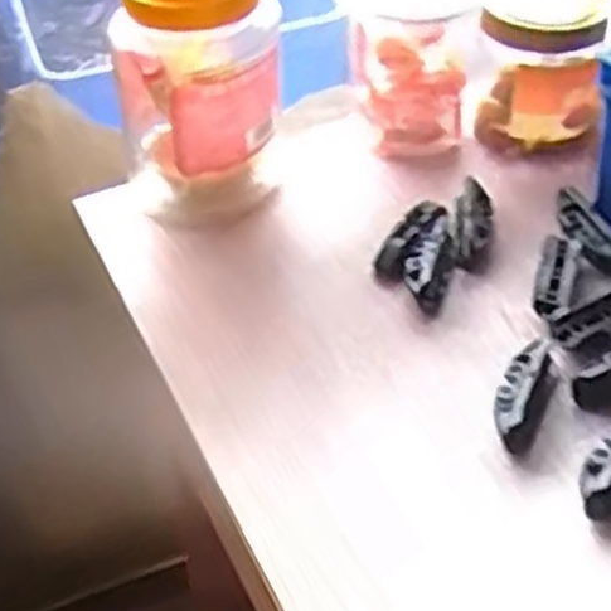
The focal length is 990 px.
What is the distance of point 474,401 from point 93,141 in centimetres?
57.2

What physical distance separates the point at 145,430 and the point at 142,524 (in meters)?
0.132

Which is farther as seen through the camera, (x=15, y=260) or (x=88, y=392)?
(x=88, y=392)

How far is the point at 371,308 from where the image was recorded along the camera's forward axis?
614mm

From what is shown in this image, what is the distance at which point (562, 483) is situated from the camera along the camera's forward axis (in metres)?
0.513

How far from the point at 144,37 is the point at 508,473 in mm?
359

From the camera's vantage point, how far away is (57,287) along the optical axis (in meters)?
1.105

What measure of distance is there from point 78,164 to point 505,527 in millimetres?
646

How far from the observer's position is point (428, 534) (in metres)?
0.491

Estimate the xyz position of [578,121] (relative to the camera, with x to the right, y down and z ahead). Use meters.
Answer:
(0.190, -0.129, 0.700)

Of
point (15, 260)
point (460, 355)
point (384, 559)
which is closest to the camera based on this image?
point (384, 559)

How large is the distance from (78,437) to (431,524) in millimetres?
817

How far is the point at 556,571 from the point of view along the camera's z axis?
1.572 ft

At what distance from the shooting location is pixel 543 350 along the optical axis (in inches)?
21.88

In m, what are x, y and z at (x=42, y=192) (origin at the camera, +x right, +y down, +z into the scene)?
(-0.275, -0.118, 1.015)

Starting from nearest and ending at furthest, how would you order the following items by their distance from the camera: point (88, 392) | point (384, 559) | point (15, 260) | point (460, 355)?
point (384, 559) < point (460, 355) < point (15, 260) < point (88, 392)

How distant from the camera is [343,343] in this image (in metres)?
0.591

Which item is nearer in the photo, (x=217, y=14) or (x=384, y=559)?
(x=384, y=559)

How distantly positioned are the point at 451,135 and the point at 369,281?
15.5cm

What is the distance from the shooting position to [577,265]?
0.612 metres

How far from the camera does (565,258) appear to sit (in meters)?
0.614

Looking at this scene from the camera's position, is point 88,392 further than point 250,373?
Yes

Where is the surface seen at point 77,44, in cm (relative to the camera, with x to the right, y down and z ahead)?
(-35.9, -41.0, 151.3)
